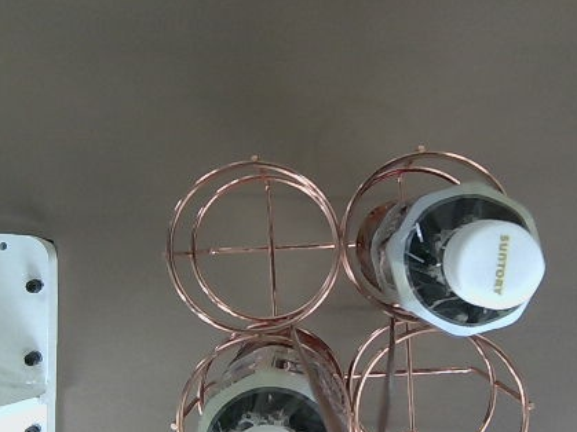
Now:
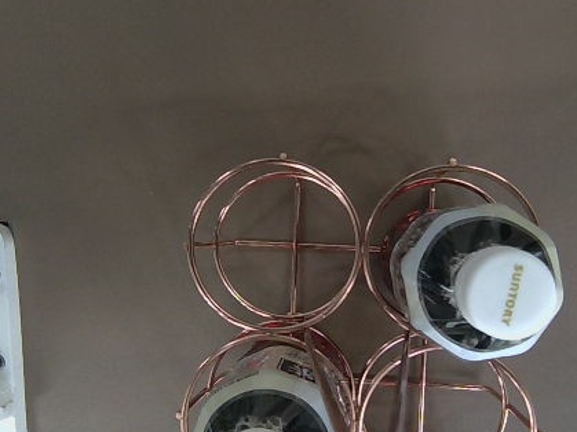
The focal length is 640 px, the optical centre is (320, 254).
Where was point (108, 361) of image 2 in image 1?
[126, 368]
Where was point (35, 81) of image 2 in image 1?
[86, 126]
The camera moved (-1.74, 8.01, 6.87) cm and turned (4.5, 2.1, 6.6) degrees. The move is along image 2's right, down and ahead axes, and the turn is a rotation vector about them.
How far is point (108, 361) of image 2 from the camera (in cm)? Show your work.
Match in image 1: (126, 368)
Lens distortion: small
Without the rotation = (126, 368) rotated by (-4.5, -2.1, -6.6) degrees = (114, 446)
Parallax in y = 446 - 361 = 85 px
Pixels from centre = 446 - 254 = 192 px
Depth = (focal length × move down - pixels from centre × move ahead) / parallax = (640 × 8.01 - 192 × 6.87) / 85 = (5126.4 - 1319.04) / 85 = 3807.36 / 85 = 44.8 cm
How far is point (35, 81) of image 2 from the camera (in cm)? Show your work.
Match in image 1: (86, 126)
Lens distortion: small
Without the rotation = (86, 126) rotated by (-4.5, -2.1, -6.6) degrees = (51, 205)
Parallax in y = 205 - 81 = 124 px
Pixels from centre = 205 - 254 = -49 px
Depth = (focal length × move down - pixels from centre × move ahead) / parallax = (640 × 8.01 - (-49) × 6.87) / 124 = (5126.4 - (-336.63)) / 124 = 5463.03 / 124 = 44.1 cm
